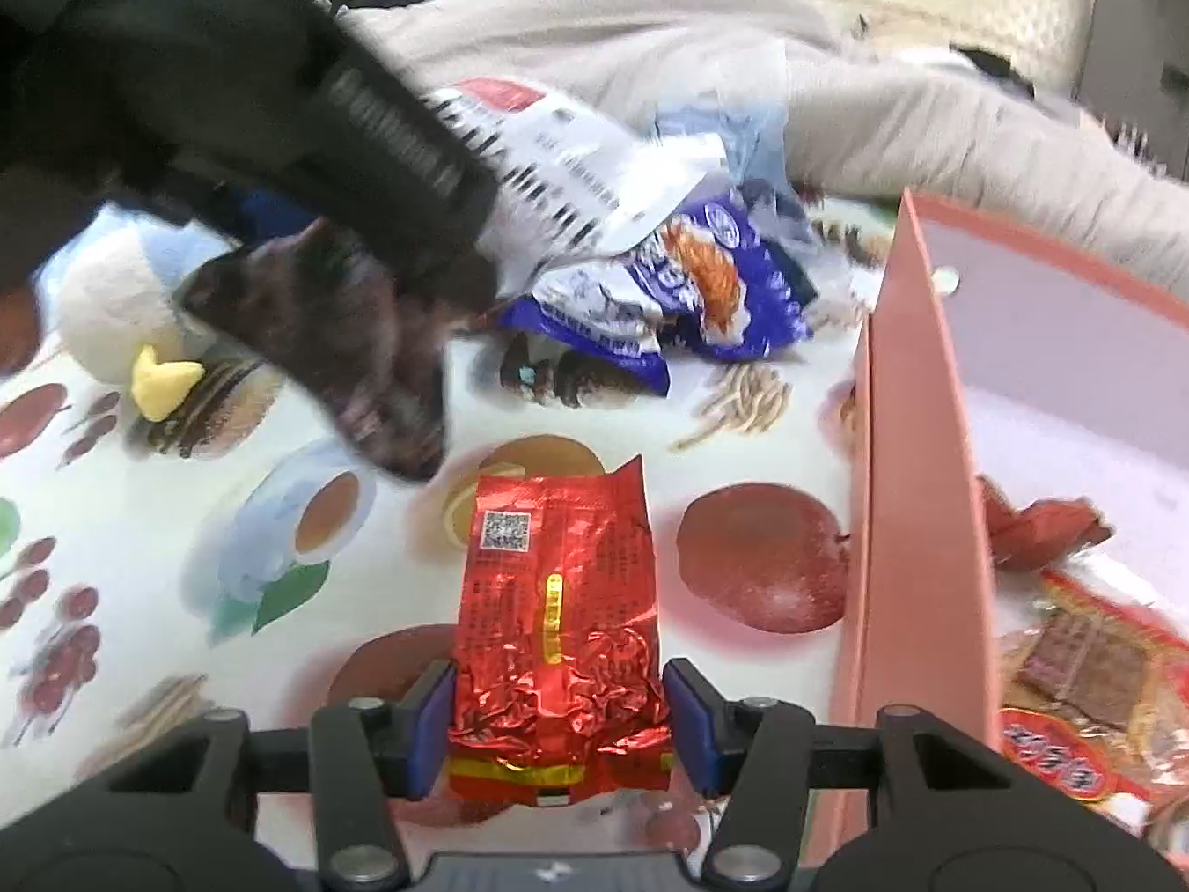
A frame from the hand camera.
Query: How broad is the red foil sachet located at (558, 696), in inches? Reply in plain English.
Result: The estimated width of the red foil sachet located at (558, 696) is 1.8 inches.
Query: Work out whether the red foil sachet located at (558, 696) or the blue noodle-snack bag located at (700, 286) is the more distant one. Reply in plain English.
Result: Depth comparison of the red foil sachet located at (558, 696) and the blue noodle-snack bag located at (700, 286): the farther is the blue noodle-snack bag.
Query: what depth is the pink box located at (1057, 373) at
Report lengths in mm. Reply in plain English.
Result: The z-distance from the camera to the pink box located at (1057, 373) is 317 millimetres.
